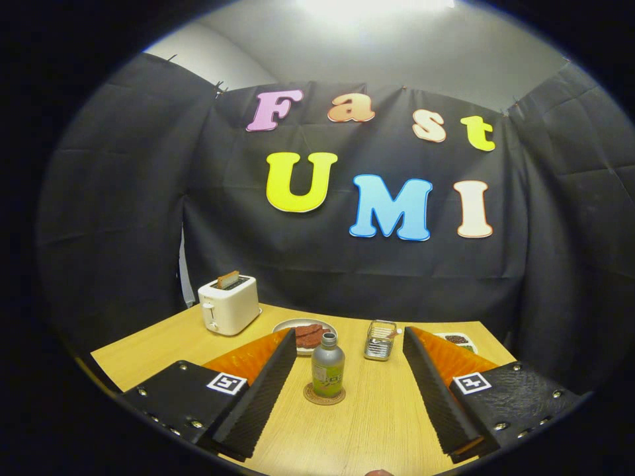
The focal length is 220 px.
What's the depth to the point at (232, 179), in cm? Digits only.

101.4

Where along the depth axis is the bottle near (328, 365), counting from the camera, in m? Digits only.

0.304

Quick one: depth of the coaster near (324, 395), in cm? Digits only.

32.3

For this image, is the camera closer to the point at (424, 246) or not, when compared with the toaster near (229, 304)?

Nope

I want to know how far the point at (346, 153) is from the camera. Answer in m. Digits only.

0.862

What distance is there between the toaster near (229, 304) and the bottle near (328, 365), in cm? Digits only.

40.6

